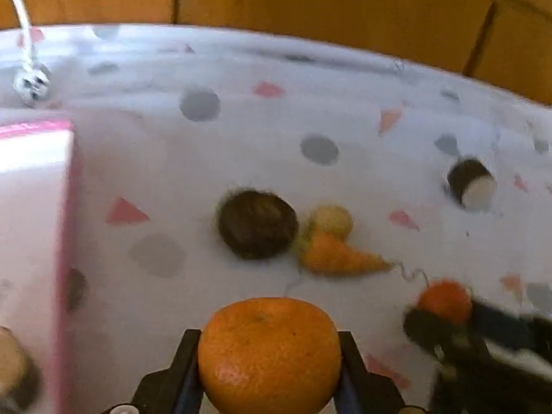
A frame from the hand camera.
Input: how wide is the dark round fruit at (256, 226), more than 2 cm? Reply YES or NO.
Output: YES.
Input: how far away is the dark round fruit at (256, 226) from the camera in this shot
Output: Somewhere near 20.3 cm.
